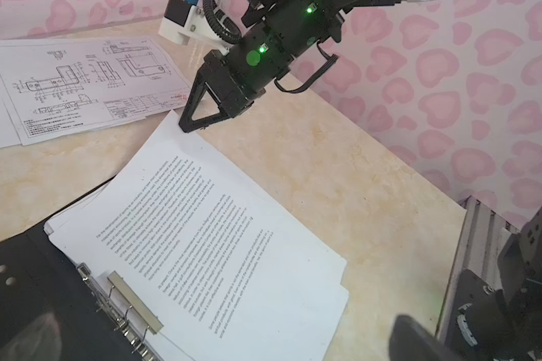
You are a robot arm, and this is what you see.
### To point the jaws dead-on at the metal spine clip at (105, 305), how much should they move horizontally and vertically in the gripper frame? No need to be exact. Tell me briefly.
Shift 11 cm left and 19 cm down.

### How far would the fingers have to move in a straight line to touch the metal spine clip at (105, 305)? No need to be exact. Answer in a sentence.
The separation between the fingertips and the metal spine clip at (105, 305) measures 27 cm.

